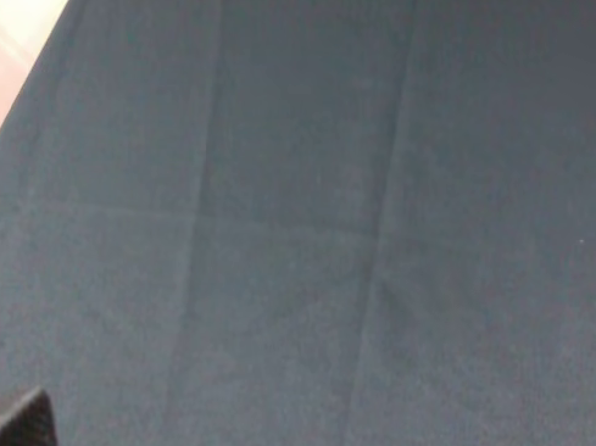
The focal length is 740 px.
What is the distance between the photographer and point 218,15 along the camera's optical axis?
1.595 feet

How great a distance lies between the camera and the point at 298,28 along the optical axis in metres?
0.481

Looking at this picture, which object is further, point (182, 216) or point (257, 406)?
point (182, 216)

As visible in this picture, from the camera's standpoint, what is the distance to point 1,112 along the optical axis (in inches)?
36.57

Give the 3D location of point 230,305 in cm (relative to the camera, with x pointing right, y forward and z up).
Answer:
(-3.4, 37.8, -4.2)

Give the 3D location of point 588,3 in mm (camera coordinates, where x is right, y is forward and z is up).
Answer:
(193, 496, 146)

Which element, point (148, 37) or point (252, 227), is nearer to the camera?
point (252, 227)

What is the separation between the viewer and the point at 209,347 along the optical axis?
1.199ft

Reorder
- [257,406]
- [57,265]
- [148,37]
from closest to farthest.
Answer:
[257,406] < [57,265] < [148,37]

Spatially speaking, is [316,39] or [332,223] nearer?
[332,223]

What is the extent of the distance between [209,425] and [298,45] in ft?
0.807

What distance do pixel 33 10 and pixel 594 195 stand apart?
608mm

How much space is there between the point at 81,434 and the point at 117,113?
0.189m

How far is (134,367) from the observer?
0.360 m

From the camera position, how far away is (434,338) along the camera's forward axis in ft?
1.207

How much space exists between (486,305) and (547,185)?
0.087 metres

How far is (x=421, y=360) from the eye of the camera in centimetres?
36.2

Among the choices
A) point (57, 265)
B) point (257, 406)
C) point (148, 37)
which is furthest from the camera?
point (148, 37)

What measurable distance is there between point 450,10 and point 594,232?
181 millimetres

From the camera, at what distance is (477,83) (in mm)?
457

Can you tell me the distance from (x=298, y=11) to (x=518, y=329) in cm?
25.1

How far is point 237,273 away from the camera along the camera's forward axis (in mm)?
387

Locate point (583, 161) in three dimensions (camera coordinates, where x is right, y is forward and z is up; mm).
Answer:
(164, 426, 35)
